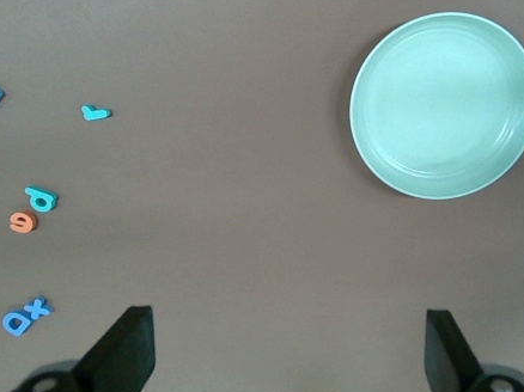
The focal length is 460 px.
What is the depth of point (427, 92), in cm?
49.9
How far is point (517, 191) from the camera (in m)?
0.54
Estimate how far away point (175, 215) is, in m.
0.54
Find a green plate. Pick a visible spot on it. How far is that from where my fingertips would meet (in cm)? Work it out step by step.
Where the fingertips would meet: pixel (294, 319), depth ≈ 16.4 cm
Green plate: pixel (445, 96), depth ≈ 50.0 cm
Forward = object depth − fingertip depth = 50.0 − 16.4 = 33.6 cm
Right of the fingertips ≈ 14.1 cm
Down from the fingertips ≈ -11.9 cm
Distance = √(forward² + right² + down²) = √(33.6² + 14.1² + (-11.9)²) = 38.3 cm
